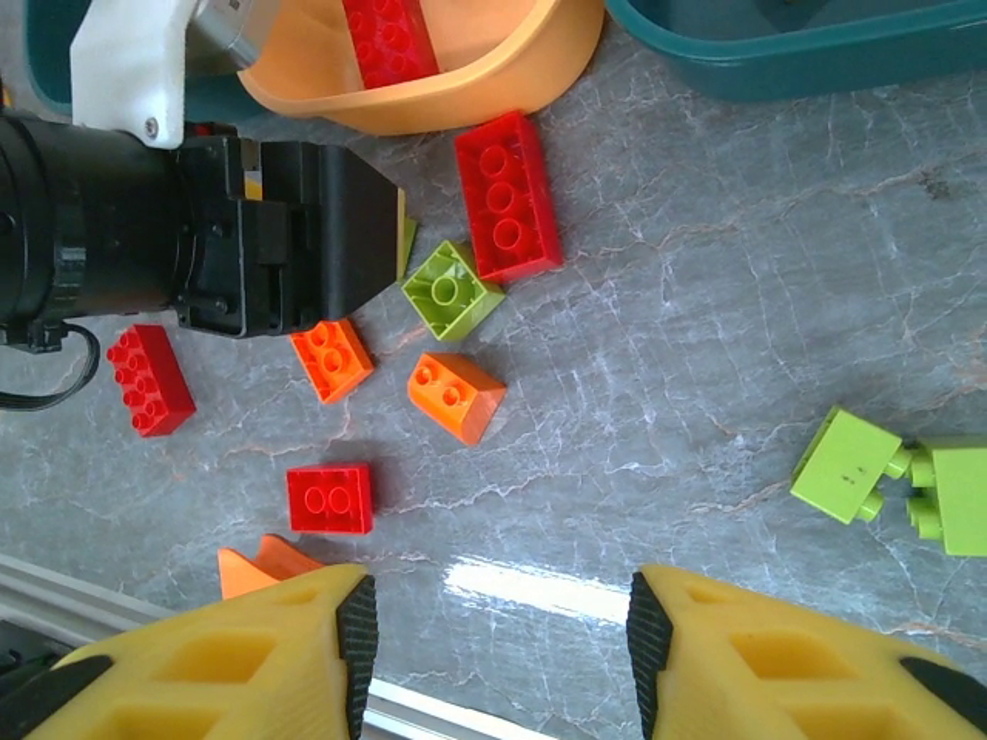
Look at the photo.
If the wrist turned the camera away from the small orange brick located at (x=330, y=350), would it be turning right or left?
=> right
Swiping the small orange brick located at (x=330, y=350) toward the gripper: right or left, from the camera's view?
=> right
